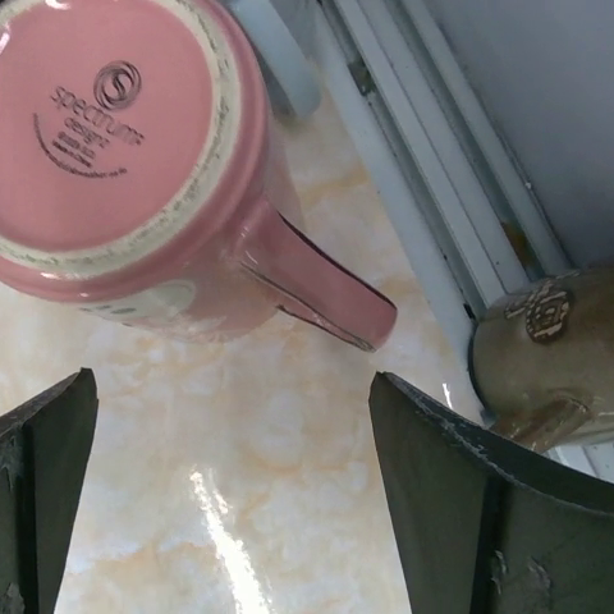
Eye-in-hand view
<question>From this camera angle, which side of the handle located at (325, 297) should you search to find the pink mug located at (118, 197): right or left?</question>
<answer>Left.</answer>
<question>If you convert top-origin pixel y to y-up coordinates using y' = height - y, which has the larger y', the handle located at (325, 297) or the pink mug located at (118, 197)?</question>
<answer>The pink mug.</answer>
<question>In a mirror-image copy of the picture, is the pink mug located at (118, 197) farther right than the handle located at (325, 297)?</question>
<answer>Yes.</answer>
